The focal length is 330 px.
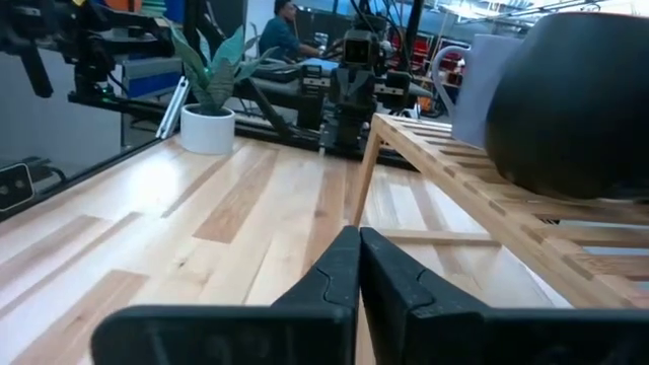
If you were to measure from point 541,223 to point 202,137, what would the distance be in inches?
23.52

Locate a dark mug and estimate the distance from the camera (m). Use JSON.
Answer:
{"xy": [573, 101], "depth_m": 0.195}

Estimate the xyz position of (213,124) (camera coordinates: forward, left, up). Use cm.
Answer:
(63.6, 22.6, 11.9)

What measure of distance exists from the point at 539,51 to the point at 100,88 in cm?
96.4

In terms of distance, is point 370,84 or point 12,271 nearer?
point 12,271

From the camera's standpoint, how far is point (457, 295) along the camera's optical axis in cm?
6.3

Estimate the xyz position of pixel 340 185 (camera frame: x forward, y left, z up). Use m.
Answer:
(0.642, -0.020, 0.000)

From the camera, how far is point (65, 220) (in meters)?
0.380

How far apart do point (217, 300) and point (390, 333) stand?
11.20 inches

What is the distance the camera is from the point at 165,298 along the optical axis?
0.305 metres

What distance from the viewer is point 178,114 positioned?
733mm

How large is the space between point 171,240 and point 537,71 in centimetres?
39.2

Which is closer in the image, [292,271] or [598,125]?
[598,125]

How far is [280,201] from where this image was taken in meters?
0.532

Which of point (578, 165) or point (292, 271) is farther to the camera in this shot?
point (292, 271)

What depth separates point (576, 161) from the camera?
0.654ft

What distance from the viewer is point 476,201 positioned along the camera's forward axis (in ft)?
0.712

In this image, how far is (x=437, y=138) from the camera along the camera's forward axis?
0.341 m
